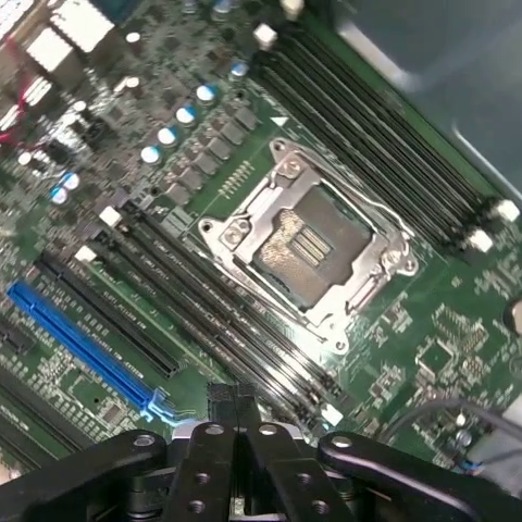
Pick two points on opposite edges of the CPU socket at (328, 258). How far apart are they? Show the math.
True size ≈ 8.4 cm
Opposite edges: (250, 193), (373, 296)
Apparent size = sqrt((373 - 250)^2 + (296 - 193)^2) = 160 px
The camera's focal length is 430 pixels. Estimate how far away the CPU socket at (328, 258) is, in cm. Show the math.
Depth = focal length * true size / apparent size = 430 * 8.4 / 160 = 22.6 cm
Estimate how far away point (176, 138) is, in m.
0.22
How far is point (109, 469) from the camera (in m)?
0.09
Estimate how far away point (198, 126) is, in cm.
22.1
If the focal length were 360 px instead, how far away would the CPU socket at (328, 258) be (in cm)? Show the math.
Depth = focal length * true size / apparent size = 360 * 8.4 / 160 = 18.9 cm
